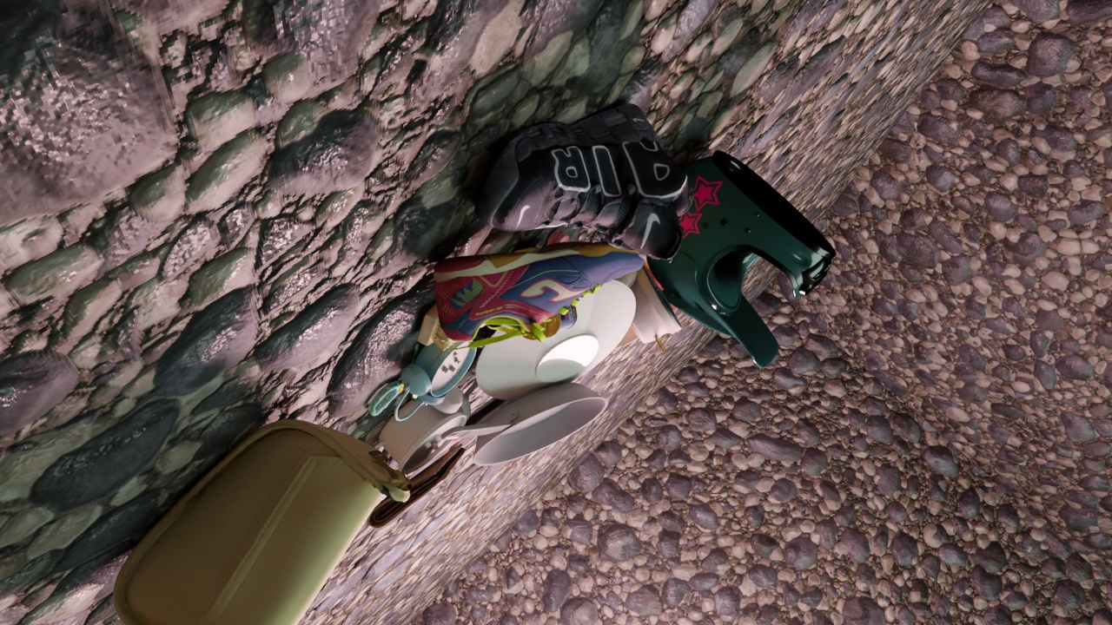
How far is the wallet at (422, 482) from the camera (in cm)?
99.9
